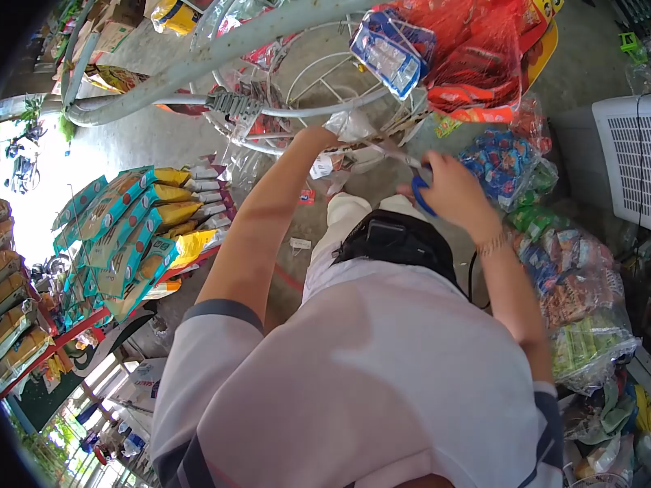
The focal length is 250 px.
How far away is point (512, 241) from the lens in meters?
1.009

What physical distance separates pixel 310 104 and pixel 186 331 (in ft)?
4.159

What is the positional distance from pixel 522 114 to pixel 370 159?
85.0 cm

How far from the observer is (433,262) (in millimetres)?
363

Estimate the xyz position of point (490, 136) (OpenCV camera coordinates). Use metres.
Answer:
(0.800, -0.546, 0.961)

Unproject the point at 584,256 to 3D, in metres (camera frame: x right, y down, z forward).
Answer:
(0.973, 0.043, 0.562)

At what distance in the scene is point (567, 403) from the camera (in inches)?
20.25

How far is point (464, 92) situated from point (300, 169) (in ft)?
0.820

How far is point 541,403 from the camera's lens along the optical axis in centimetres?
15.2

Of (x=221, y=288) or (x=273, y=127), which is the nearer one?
(x=221, y=288)

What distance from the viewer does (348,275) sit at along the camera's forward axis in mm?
332

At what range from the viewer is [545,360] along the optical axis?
217mm

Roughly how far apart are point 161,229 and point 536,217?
5.111 feet

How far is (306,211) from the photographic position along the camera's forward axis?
1.359 m

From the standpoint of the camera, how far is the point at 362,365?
15.5 centimetres

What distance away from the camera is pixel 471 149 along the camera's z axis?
3.444ft

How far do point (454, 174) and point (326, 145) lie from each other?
21.5 cm

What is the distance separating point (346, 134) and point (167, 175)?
738 mm

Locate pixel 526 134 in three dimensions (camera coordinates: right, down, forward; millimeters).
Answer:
(931, -538, 817)
